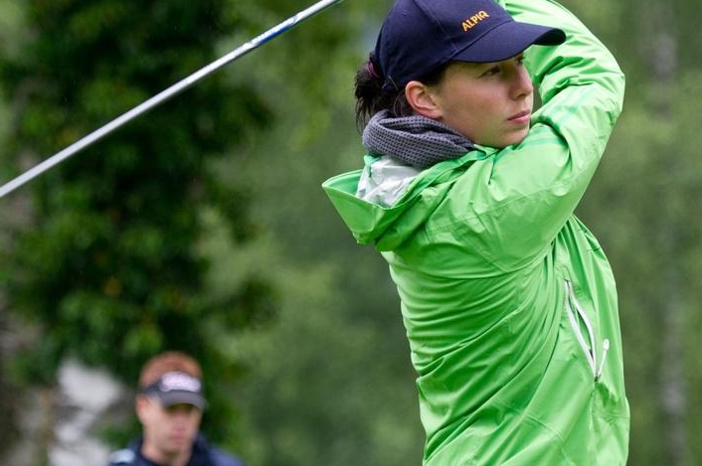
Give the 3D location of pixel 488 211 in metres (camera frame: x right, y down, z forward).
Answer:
(0.26, -0.04, 5.94)

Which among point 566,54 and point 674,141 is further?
point 674,141

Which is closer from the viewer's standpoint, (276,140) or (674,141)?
(674,141)

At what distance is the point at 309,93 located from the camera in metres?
25.2

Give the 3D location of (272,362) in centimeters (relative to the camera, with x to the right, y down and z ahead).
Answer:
(-163, 270, 6513)

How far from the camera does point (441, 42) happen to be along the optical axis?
614cm

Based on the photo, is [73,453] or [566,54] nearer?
[566,54]

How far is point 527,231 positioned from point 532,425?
45cm

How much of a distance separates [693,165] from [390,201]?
3931 cm

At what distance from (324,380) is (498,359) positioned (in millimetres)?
62879

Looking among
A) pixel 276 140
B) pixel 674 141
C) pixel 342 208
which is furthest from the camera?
pixel 276 140

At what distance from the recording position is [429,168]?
6161mm

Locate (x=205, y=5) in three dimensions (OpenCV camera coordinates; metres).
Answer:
(-0.85, -1.33, 18.21)

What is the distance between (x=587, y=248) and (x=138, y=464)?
543cm

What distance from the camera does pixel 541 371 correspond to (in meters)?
6.20

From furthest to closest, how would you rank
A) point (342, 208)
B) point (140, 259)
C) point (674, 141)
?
point (674, 141), point (140, 259), point (342, 208)

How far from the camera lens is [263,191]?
61641 mm

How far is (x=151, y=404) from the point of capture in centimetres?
1200

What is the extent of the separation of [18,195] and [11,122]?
20.6 inches

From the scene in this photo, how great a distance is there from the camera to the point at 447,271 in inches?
242

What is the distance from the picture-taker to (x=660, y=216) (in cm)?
4648

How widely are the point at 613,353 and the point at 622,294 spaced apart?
142 ft

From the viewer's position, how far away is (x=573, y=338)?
6.24 meters
